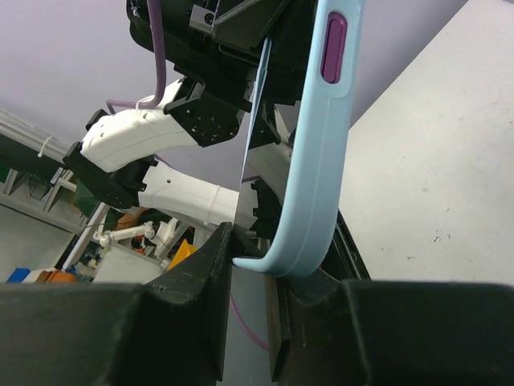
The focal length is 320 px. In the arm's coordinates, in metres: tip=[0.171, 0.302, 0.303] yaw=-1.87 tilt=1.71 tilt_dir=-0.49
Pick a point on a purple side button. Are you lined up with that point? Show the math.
Purple side button: at (336, 26)
Where the gripper would land if it went straight down: right of the image
Offset right in the image ~ 0.086 m (measured in the arm's xy plane; from this camera angle, the point appears left of the landing spot)
Offset up in the image ~ -0.018 m
Image right, in the arm's axes = (cos(yaw), sin(yaw)) = (cos(-1.87), sin(-1.87)) = (-0.295, -0.956)
Image up, in the arm's axes = (-sin(yaw), cos(yaw)) = (0.956, -0.295)
Move = offset right * image right + offset up * image up = 0.086 * (-0.295, -0.956) + (-0.018) * (0.956, -0.295) = (-0.043, -0.077) m
Target = tip + move = (0.171, 0.302) + (-0.043, -0.077) = (0.128, 0.225) m
Distance to move = sqrt((-0.043)**2 + (-0.077)**2) = 0.088 m
Lined up (within 0.02 m)? 0.088 >= 0.02, so no
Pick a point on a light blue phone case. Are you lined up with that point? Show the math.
Light blue phone case: at (299, 249)
Where the gripper would land if it went straight down: right of the image
Offset right in the image ~ 0.046 m (measured in the arm's xy plane; from this camera angle, the point appears left of the landing spot)
Offset up in the image ~ -0.056 m
Image right, in the arm's axes = (cos(yaw), sin(yaw)) = (cos(-1.87), sin(-1.87)) = (-0.295, -0.956)
Image up, in the arm's axes = (-sin(yaw), cos(yaw)) = (0.956, -0.295)
Move = offset right * image right + offset up * image up = 0.046 * (-0.295, -0.956) + (-0.056) * (0.956, -0.295) = (-0.067, -0.027) m
Target = tip + move = (0.171, 0.302) + (-0.067, -0.027) = (0.104, 0.275) m
Distance to move = sqrt((-0.067)**2 + (-0.027)**2) = 0.072 m
Lined up (within 0.02 m)? 0.072 >= 0.02, so no
